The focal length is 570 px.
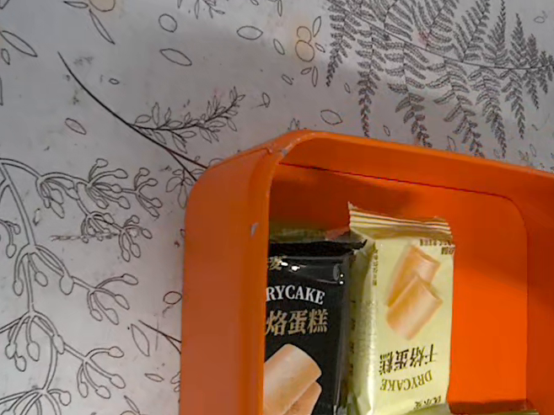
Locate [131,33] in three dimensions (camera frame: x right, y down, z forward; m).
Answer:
(-0.050, -0.056, 0.207)

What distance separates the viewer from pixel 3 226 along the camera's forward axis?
182mm

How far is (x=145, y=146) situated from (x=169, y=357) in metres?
0.071

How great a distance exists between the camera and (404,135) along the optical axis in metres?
0.263

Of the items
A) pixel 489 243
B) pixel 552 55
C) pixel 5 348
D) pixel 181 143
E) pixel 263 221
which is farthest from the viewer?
pixel 552 55

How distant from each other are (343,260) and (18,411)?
11.4cm

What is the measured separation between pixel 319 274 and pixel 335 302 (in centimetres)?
1.1

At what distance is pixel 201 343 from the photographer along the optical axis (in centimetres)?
18.6

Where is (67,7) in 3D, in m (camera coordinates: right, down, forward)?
(-0.068, -0.060, 0.197)

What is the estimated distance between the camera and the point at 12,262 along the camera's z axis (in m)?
0.182

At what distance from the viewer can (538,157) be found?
1.013ft

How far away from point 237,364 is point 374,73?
0.488 ft

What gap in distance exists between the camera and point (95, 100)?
0.652ft

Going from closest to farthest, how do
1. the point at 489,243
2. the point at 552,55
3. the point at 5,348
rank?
the point at 5,348, the point at 489,243, the point at 552,55

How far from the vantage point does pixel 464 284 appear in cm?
27.1

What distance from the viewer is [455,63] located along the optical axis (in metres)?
0.282

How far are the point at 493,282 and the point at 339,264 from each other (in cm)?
12.0

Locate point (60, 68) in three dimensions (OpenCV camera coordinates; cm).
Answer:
(-6.9, -4.2, 19.5)

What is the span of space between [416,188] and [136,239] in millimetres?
129

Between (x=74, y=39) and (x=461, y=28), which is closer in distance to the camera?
(x=74, y=39)

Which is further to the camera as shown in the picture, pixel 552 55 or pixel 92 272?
pixel 552 55

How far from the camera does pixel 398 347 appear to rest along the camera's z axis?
0.209m

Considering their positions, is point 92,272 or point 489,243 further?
point 489,243
